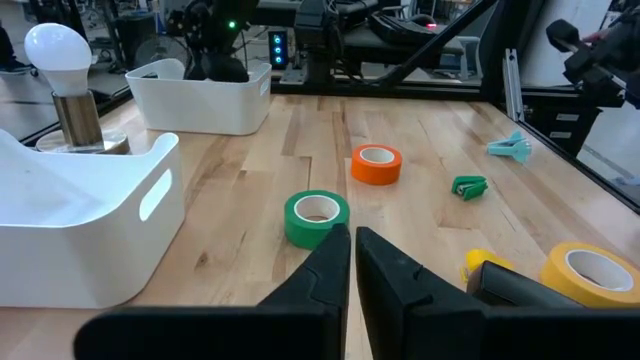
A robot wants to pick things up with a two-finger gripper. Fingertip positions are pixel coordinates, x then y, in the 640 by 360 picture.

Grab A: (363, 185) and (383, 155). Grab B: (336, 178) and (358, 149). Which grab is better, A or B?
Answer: A

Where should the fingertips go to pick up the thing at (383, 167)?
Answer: [[343, 165], [407, 174]]

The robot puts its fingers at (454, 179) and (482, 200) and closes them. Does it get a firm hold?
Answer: Yes

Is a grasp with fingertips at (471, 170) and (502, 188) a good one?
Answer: No

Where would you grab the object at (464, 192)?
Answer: [[444, 193], [489, 185]]

